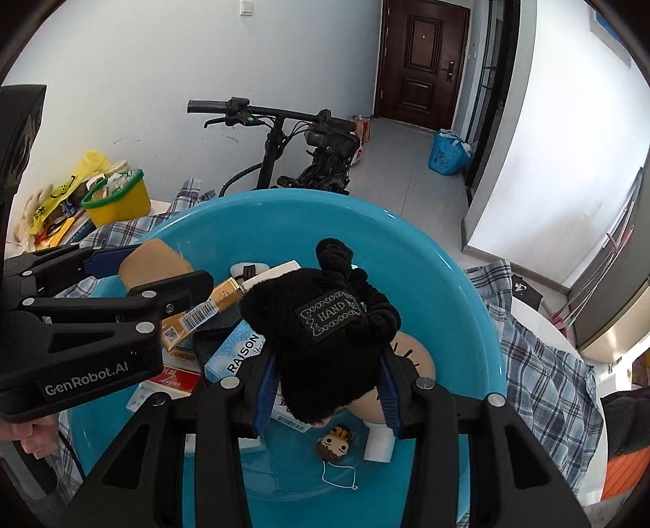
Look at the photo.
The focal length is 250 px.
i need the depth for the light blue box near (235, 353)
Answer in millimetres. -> 173
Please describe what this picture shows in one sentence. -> A black gripper holds a fuzzy black item over a round basin containing small boxes and other objects, with a plaid cloth beneath it and a bicycle and a door in the background.
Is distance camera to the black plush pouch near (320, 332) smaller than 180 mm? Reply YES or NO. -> YES
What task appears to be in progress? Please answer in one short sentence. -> A gripper appears to be picking up or putting down a soft item over a basin of assorted objects.
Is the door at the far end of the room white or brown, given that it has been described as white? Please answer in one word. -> Brown
